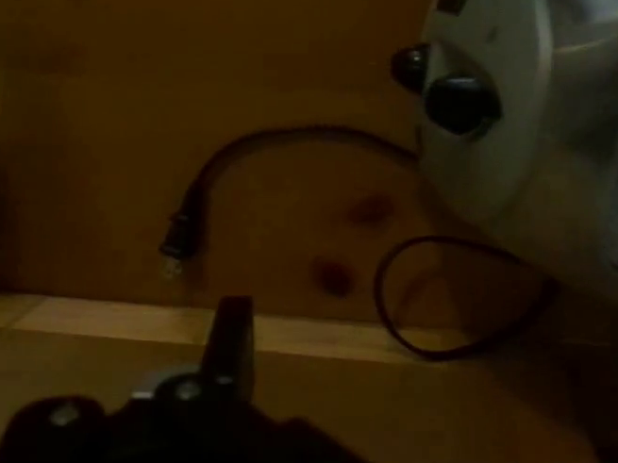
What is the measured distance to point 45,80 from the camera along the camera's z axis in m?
0.420

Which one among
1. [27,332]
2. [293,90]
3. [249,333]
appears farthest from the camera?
[27,332]

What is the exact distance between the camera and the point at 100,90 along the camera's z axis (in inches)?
16.52

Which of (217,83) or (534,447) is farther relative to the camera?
(217,83)

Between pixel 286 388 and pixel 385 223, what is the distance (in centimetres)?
11.9

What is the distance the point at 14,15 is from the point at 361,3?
0.665 feet

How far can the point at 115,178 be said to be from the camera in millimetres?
441

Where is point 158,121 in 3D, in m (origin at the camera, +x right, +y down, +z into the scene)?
(-0.092, -0.068, 0.424)

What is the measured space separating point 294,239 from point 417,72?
15.7cm

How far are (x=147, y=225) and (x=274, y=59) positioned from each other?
13.7 centimetres

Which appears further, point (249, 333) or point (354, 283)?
point (354, 283)

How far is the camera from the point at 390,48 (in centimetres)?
39.6

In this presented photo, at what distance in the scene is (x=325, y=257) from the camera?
17.70 inches

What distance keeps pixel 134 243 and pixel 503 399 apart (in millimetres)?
252

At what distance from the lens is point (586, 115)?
8.74 inches

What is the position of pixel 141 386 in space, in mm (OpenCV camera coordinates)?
(-94, 87, 391)

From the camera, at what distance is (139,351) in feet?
1.400

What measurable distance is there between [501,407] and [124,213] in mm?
263

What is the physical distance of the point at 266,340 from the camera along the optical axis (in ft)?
1.456

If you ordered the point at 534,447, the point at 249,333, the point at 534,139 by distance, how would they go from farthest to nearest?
the point at 534,447
the point at 534,139
the point at 249,333

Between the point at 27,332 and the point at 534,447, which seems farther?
the point at 27,332

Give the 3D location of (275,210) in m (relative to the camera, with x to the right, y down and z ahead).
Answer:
(-0.021, -0.013, 0.440)

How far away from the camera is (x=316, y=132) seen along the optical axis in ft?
1.373
